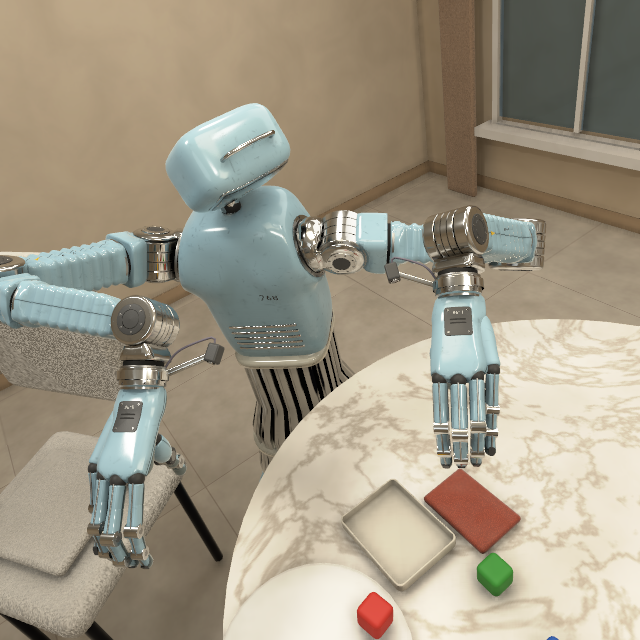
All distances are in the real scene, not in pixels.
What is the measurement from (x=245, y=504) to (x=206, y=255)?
1177mm

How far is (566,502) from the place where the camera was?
0.848 metres

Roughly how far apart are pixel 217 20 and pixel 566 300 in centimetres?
209.8

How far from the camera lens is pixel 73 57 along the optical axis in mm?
2286

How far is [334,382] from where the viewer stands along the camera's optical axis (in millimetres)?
1284

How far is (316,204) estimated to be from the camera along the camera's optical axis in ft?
10.947

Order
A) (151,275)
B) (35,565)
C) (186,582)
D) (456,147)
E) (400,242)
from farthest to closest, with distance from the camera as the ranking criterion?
(456,147), (186,582), (35,565), (151,275), (400,242)

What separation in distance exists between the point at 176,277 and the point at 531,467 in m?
0.746

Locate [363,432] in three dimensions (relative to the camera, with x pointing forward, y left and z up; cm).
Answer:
(103.8, -8.5, -21.9)

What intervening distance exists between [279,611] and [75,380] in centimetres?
79.9

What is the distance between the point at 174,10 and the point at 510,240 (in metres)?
2.295

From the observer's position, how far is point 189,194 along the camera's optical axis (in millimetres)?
864

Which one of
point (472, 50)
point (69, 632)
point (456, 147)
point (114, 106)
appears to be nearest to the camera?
point (69, 632)

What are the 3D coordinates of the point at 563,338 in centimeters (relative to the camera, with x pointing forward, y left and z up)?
(113.5, -51.8, -3.9)

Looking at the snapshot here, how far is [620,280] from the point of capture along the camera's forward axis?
2440 millimetres

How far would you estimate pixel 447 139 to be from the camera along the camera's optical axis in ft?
10.712

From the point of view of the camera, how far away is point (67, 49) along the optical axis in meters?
2.262

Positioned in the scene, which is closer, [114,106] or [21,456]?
[21,456]

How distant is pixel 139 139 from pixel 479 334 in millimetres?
2369

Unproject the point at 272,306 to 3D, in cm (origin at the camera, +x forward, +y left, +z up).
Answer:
(106.0, 9.4, 2.7)

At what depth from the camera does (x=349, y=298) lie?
273.6 centimetres

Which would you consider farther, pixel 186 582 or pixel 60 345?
pixel 186 582

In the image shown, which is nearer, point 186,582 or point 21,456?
point 186,582
